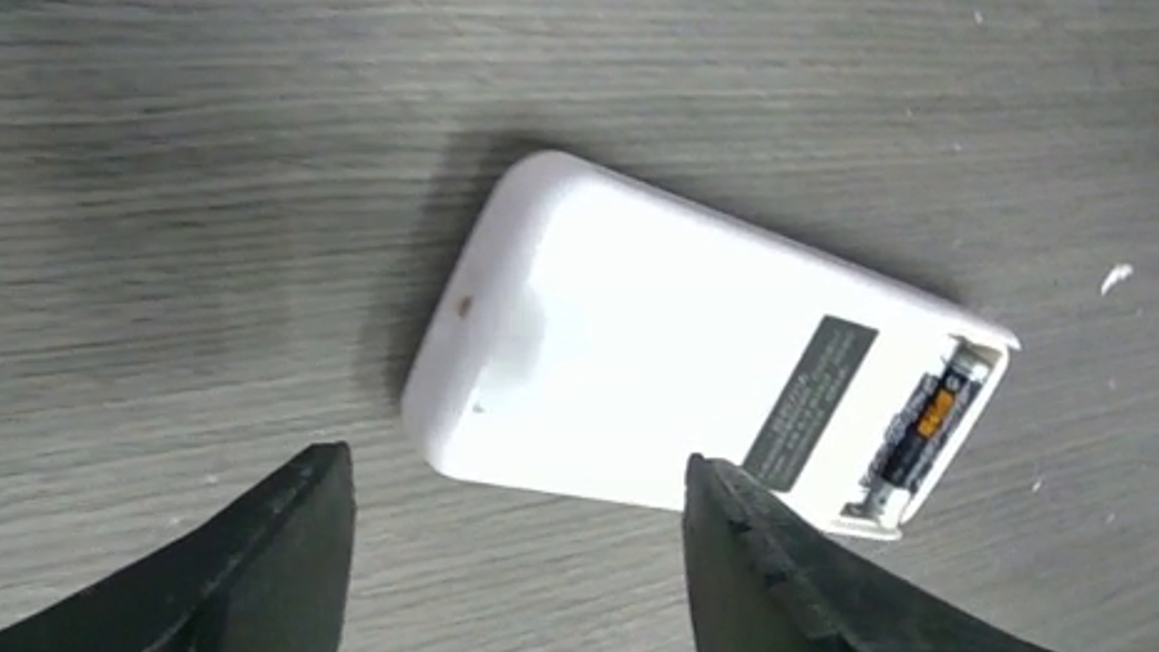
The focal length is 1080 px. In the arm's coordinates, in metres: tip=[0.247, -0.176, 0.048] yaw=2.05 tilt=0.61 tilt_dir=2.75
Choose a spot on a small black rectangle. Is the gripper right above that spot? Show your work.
Small black rectangle: at (814, 391)
Going straight down, the gripper lands at: (448, 402)
Offset right in the picture ≈ 0.072 m
Offset up in the picture ≈ -0.017 m
Picture right, in the arm's axes = (cos(yaw), sin(yaw)) = (cos(2.05), sin(2.05)) = (-0.461, 0.887)
Picture up, in the arm's axes = (-sin(yaw), cos(yaw)) = (-0.887, -0.461)
Move = offset right × picture right + offset up × picture up = 0.072 × (-0.461, 0.887) + (-0.017) × (-0.887, -0.461) = (-0.018, 0.072) m
Goal = tip + move = (0.247, -0.176) + (-0.018, 0.072) = (0.229, -0.104) m
Distance to move = √((-0.018)² + 0.072²) = 0.074 m
Lined up (within 0.02 m)? 0.074 ≥ 0.02, so no
